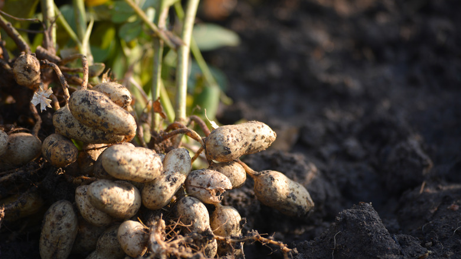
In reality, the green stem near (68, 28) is 0.3 cm wide.
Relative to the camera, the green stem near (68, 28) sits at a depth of 26.9 cm.
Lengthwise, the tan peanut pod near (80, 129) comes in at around 3.1 cm.
